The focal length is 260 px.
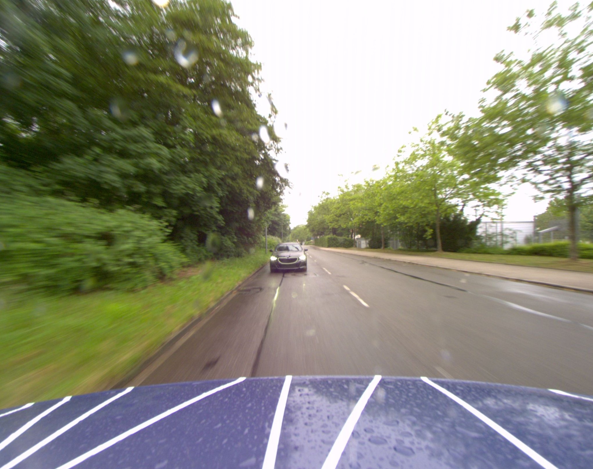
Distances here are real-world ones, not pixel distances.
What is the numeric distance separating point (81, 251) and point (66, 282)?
0.69m

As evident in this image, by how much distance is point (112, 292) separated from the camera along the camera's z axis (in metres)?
5.61

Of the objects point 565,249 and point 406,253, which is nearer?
point 565,249

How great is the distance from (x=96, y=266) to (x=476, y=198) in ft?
81.7

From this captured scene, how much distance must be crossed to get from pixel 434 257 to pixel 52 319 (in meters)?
22.7

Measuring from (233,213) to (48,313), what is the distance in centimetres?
1029

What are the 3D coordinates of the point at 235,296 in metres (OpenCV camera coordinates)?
(-1.94, 1.95, 8.17)

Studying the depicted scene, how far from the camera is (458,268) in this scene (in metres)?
15.0

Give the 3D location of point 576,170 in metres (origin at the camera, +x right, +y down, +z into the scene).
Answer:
(12.73, -2.89, 12.47)

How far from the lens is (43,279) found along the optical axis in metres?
4.52

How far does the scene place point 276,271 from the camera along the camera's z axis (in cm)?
1282

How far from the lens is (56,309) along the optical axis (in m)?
4.38

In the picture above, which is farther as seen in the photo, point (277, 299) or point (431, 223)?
point (431, 223)

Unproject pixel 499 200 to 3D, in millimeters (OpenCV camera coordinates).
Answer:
(15092, -2465, 20198)

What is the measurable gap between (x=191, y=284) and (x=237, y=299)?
5.13 feet

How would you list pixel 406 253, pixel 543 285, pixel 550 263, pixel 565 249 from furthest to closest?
pixel 406 253
pixel 565 249
pixel 550 263
pixel 543 285

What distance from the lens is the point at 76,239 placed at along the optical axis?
5.09m

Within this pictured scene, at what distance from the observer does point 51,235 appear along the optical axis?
16.4 ft

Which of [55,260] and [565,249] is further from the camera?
[565,249]

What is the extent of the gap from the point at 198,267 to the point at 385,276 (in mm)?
8699

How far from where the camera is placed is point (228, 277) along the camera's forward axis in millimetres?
10166

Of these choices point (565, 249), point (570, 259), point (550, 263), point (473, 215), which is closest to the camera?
point (570, 259)

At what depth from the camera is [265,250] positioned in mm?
31689
